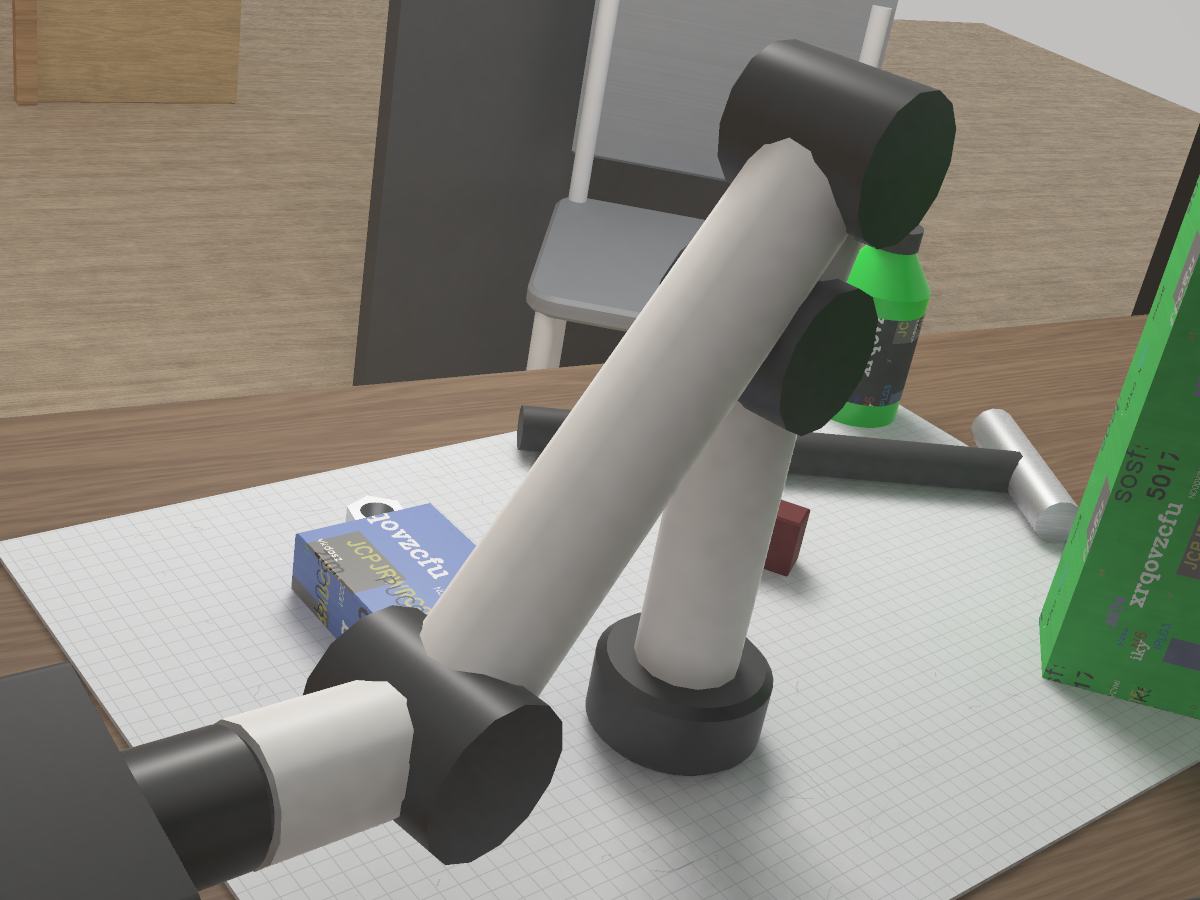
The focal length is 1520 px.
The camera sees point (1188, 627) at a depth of 27.2 inches.
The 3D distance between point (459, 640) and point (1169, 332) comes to 13.6 inches.
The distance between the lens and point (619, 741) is 24.2 inches.
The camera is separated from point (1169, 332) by 25.1 inches.
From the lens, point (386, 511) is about 29.1 inches away.
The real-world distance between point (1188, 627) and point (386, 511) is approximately 14.9 inches.
